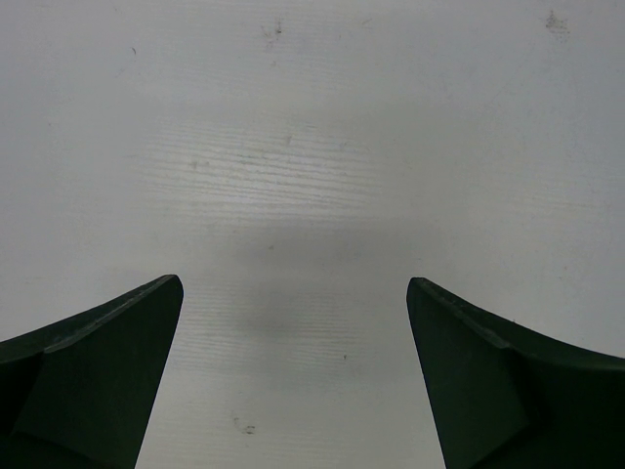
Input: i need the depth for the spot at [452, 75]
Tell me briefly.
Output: Looks like 260 millimeters.
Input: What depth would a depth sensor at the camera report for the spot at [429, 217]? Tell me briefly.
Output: Maybe 265 millimeters.
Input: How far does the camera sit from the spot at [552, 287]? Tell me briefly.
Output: Around 273 millimeters.
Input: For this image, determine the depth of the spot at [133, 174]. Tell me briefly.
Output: Looks like 252 millimeters.
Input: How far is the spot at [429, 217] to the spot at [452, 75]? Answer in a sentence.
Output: The distance is about 98 millimeters.
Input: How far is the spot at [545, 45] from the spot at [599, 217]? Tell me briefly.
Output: Looks like 127 millimeters.
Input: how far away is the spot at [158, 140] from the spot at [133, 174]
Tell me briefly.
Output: 28 millimeters
